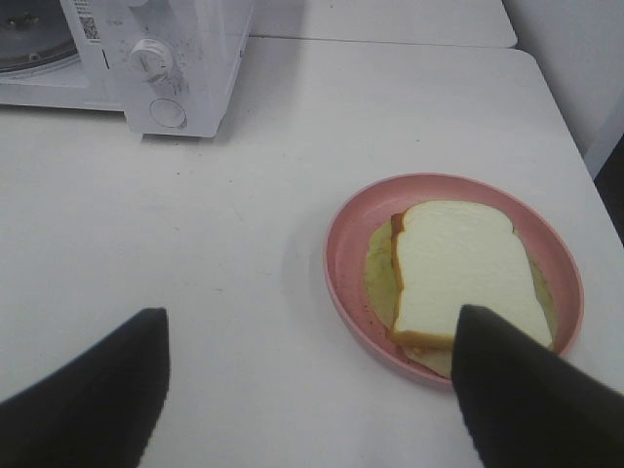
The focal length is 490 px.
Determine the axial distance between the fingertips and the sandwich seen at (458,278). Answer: 22.4 centimetres.
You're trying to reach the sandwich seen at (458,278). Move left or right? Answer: Right.
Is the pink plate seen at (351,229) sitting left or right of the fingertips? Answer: Right.
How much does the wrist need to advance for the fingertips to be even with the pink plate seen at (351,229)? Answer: 31.1 centimetres.
